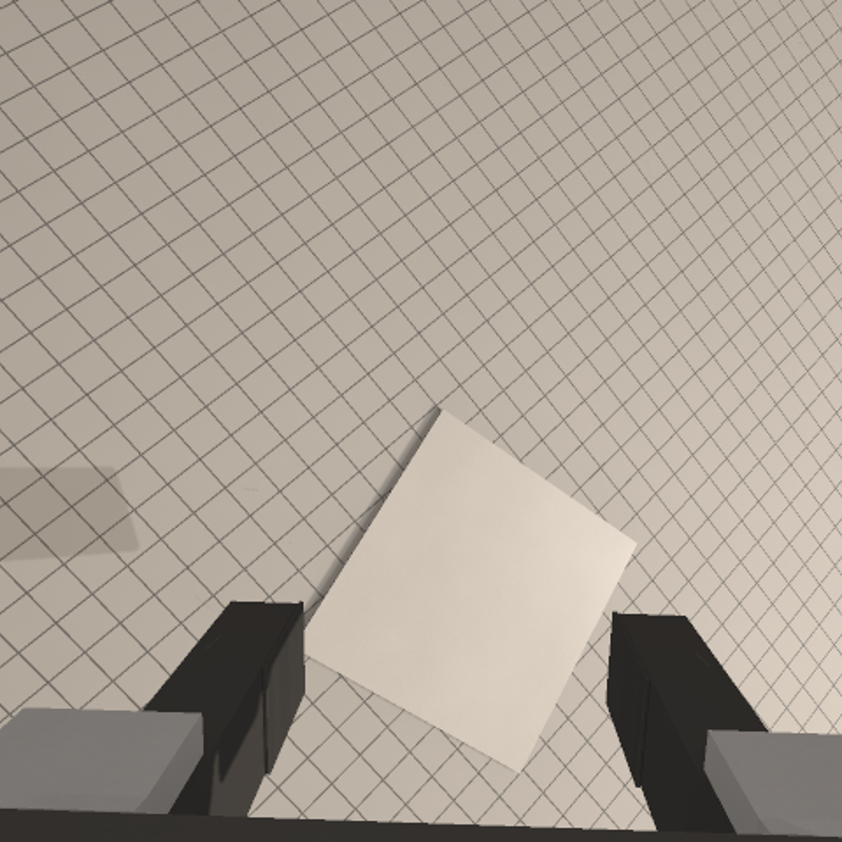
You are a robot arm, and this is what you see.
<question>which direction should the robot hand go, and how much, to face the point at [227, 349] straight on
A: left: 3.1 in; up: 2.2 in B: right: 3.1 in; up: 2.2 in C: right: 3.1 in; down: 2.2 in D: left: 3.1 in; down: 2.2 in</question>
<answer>A</answer>
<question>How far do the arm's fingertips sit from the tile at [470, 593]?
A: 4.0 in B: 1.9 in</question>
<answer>A</answer>
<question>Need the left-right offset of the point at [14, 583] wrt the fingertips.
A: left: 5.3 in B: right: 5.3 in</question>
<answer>A</answer>
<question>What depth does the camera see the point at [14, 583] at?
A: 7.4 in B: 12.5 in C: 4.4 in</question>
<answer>A</answer>
